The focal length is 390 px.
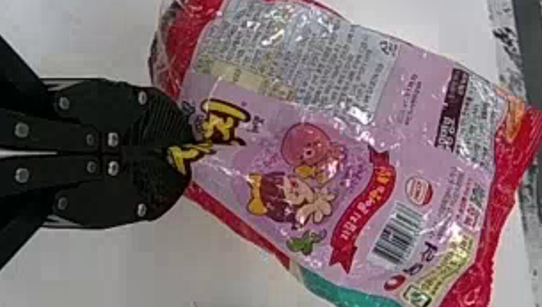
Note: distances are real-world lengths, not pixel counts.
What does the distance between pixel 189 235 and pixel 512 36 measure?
7.651ft

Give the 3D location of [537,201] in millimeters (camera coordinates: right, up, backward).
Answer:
(1247, -226, -1684)

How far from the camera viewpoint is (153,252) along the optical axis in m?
0.27

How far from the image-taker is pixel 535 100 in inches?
75.74

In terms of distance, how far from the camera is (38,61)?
27.6 centimetres

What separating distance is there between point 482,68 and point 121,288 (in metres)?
0.48

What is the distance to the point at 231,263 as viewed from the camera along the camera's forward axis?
28.4 cm

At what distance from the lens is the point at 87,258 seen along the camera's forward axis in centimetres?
25.1

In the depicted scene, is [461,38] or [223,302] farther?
[461,38]

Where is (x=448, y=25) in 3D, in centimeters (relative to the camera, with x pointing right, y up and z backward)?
(23.1, 16.7, -47.9)

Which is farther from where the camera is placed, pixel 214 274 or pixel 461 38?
pixel 461 38

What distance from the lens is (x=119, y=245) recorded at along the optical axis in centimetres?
26.0

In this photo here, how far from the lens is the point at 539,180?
1.74 m

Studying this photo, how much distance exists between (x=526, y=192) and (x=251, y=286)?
1.83m

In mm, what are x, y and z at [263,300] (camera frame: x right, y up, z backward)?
(-5, -108, -286)

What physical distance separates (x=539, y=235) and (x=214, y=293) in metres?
1.86

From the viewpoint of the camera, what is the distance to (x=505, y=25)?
2005 millimetres

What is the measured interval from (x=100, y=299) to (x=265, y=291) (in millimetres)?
109

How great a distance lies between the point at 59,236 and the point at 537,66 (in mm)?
2480

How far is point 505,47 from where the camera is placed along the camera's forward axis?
194.3cm
